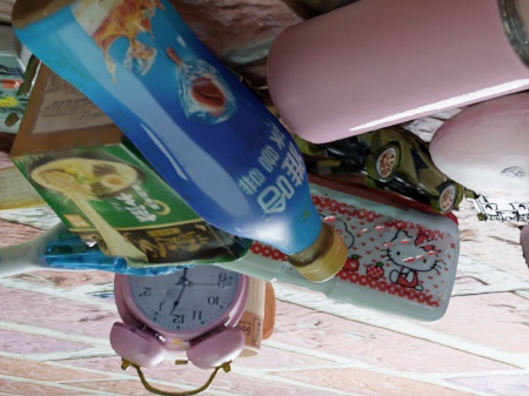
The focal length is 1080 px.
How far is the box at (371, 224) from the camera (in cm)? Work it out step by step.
Edge pixels: (223, 264), (442, 317)
Physical span ≈ 15.8 cm
Apparent span = √((442 - 223)² + (317 - 264)²) = 225 px
Depth = focal length × physical span / apparent span = 1080 × 15.8 / 225 = 75.8 cm
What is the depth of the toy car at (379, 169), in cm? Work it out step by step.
Edge pixels: (298, 139), (465, 193)
Physical span ≈ 11.4 cm
Apparent span = √((465 - 298)² + (193 - 139)²) = 176 px
Depth = focal length × physical span / apparent span = 1080 × 11.4 / 176 = 70.0 cm
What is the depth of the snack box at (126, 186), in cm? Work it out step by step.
Edge pixels: (29, 61), (244, 254)
Physical span ≈ 16.4 cm
Apparent span = √((244 - 29)² + (254 - 61)²) = 289 px
Depth = focal length × physical span / apparent span = 1080 × 16.4 / 289 = 61.3 cm
